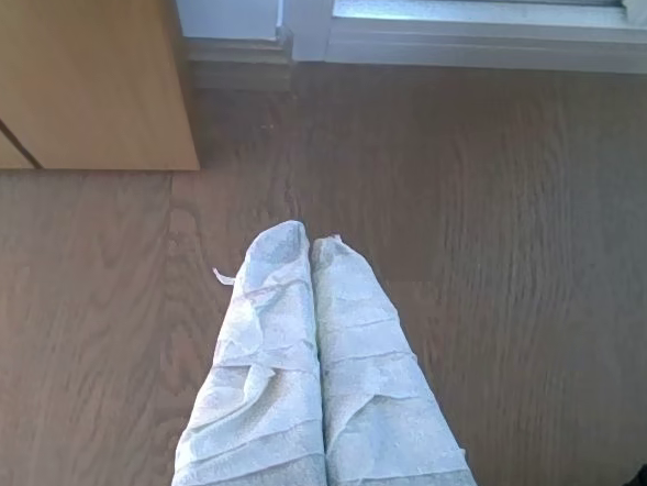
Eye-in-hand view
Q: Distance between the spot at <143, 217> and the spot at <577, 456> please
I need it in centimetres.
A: 49.4
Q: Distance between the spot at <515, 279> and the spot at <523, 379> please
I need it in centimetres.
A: 10.1
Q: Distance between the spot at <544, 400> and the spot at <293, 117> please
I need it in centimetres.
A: 38.6
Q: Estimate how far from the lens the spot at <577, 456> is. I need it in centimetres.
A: 72.6
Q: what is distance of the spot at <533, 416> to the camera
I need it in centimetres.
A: 73.1
